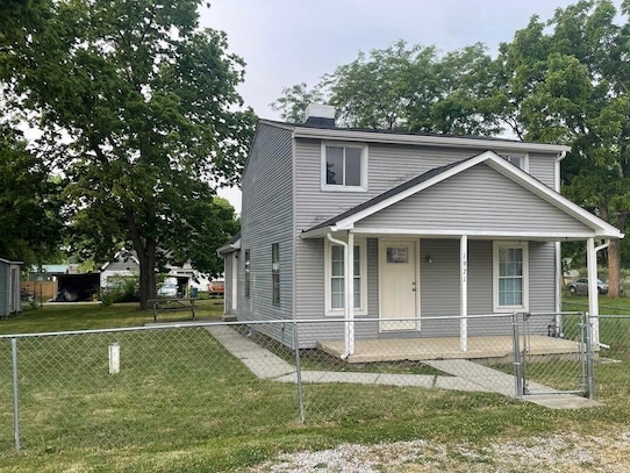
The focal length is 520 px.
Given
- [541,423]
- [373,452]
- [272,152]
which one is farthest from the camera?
[272,152]

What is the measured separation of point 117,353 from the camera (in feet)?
26.9

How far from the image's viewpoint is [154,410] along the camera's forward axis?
6224 mm

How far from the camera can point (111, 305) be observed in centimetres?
2956

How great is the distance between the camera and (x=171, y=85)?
24.6 m

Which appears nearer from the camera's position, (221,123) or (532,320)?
(532,320)

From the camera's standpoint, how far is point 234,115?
26.9 metres

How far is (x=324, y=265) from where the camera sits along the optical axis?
1111cm

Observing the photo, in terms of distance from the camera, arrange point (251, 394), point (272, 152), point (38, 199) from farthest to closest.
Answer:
point (38, 199) > point (272, 152) > point (251, 394)

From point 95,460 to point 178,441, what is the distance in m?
0.78

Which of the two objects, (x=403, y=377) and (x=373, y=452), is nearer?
(x=373, y=452)

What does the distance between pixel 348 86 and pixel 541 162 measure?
21.4 meters

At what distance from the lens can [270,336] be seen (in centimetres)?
1283

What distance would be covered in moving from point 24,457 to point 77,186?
1892 centimetres

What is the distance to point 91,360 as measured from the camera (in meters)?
10.0

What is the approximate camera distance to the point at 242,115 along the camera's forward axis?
27069mm

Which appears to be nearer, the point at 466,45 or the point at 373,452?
the point at 373,452

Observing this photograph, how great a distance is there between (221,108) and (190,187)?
5000 millimetres

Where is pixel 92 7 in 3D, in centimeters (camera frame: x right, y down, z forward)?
(-904, -930, 2177)

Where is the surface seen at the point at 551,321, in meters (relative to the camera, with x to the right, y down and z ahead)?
(5.58, 2.00, 12.19)

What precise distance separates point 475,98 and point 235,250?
1866cm

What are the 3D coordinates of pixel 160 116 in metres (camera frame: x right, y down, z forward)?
(-6.24, -4.85, 21.54)

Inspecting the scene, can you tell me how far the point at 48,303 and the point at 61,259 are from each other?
32.2 meters
